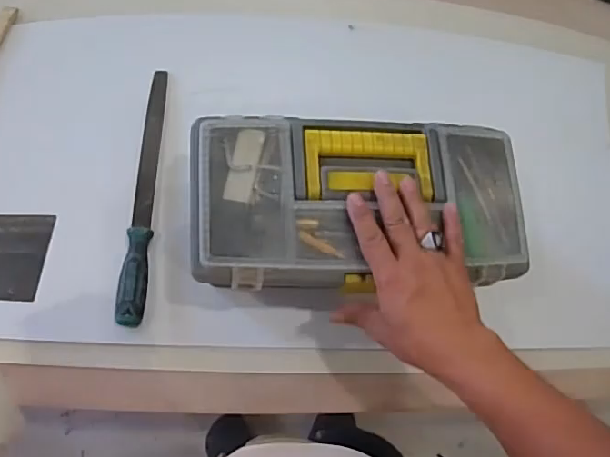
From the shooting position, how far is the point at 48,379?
1.754 ft

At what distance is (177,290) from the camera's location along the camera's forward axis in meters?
0.58

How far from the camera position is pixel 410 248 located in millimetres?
466

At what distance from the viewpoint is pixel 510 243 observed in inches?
20.44

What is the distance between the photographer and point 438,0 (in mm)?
736

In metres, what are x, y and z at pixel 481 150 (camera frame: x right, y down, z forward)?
(0.175, -0.080, 0.537)

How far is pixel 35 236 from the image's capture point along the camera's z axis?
22.40 inches

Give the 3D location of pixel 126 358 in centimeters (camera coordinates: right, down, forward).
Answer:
(-18.4, 13.4, 54.9)

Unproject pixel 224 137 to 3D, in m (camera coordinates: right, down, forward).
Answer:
(-0.071, -0.083, 0.501)

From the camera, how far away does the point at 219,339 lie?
56.8cm

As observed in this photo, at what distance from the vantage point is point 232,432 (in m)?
1.28

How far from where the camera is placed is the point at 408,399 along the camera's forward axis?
59.2 centimetres
